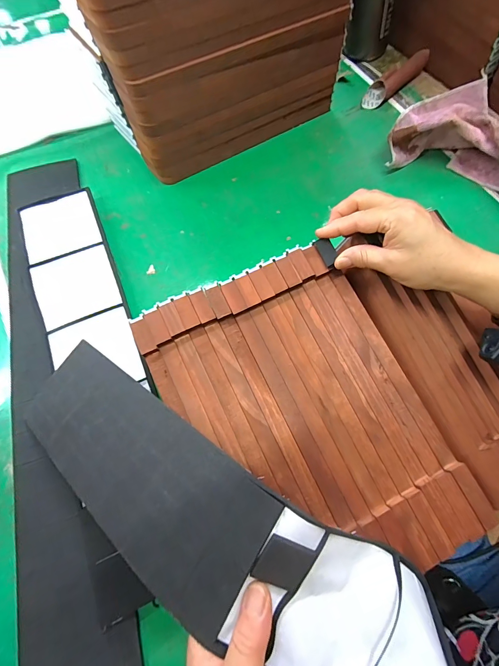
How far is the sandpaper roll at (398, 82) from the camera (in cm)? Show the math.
Edge pixels: (361, 106), (429, 51)
Actual span: about 14.6 cm
Apparent span = sqrt((429 - 361)^2 + (106 - 51)^2) = 87 px
Focal length: about 330 px
Depth = focal length * actual span / apparent span = 330 * 14.6 / 87 = 55.4 cm
